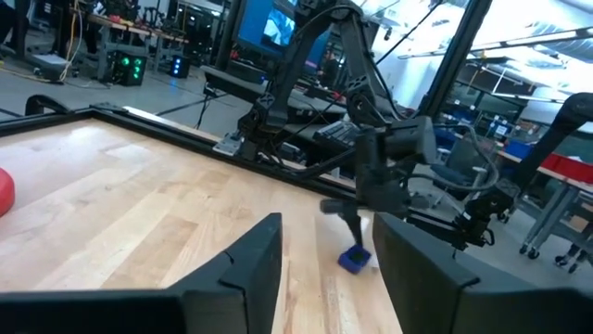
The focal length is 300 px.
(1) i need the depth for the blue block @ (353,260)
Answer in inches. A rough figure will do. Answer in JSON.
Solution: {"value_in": 18}
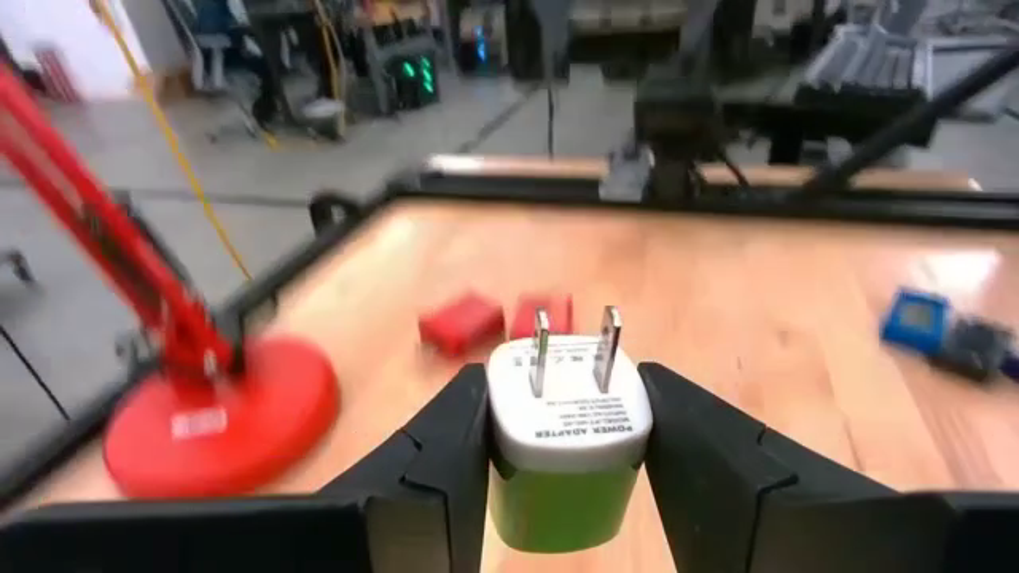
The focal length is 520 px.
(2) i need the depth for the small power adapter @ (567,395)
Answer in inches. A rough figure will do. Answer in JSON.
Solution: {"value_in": 4}
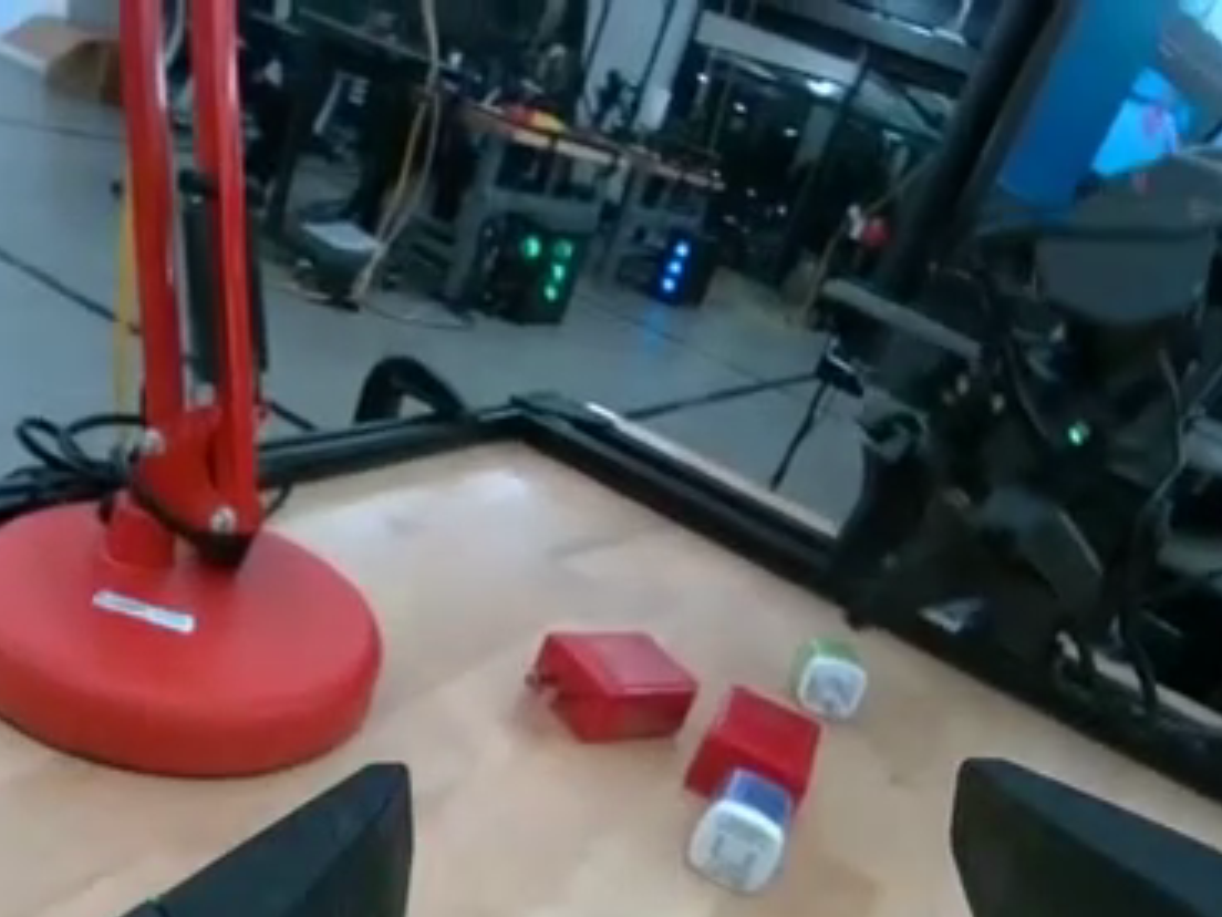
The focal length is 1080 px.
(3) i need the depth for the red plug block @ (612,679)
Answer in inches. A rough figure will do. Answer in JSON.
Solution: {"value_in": 17}
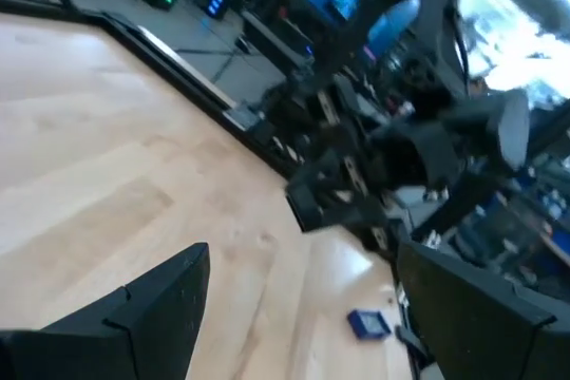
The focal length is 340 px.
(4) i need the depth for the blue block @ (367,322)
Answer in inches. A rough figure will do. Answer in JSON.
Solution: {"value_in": 17}
